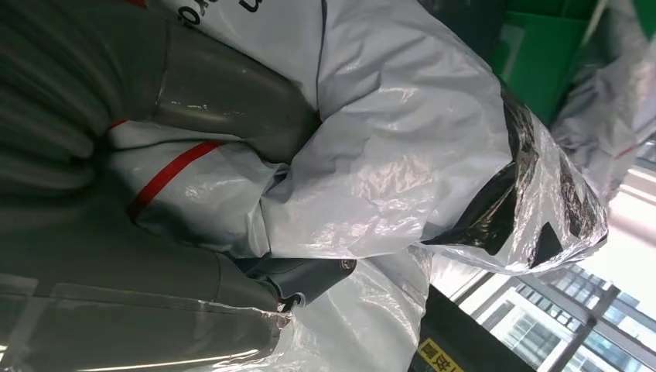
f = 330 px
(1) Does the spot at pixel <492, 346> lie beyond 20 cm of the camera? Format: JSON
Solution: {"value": true}
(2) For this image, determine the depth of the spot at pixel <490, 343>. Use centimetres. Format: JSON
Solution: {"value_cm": 33.6}
